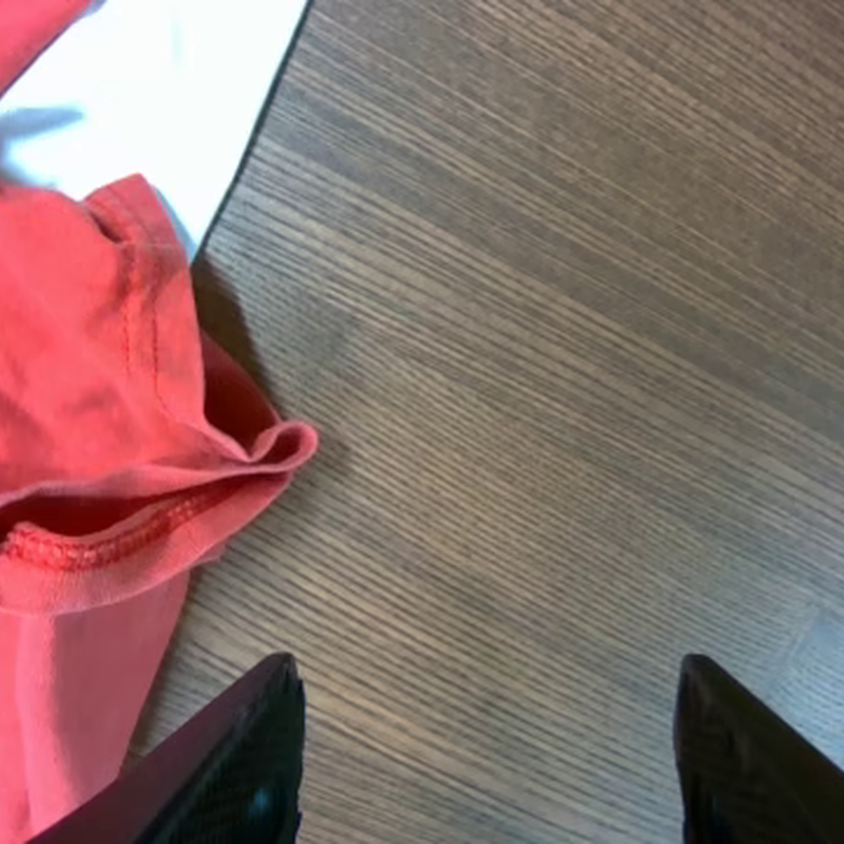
### The red shirt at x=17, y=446 — how far ahead of the fingertips along the approach axis? In cm, please.
8.8 centimeters

### Estimate the left/right move needed to align the gripper with the red shirt. In cm, please.
left: 11.3 centimeters

